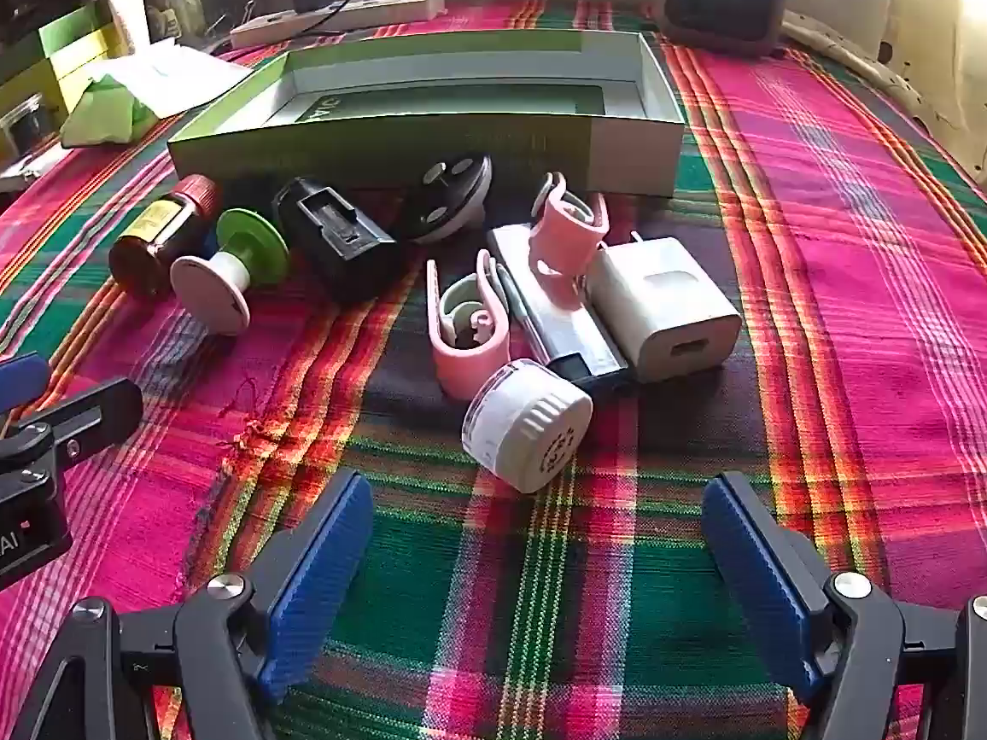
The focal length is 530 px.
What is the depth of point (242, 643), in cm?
6.0
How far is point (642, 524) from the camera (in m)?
0.117
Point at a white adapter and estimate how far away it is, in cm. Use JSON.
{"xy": [666, 300], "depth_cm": 14.1}
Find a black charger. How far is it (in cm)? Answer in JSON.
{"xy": [346, 240], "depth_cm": 16.3}
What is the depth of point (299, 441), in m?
0.133
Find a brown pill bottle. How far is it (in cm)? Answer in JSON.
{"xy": [149, 248], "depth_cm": 15.5}
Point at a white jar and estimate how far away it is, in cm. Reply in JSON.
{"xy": [525, 415], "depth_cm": 10.9}
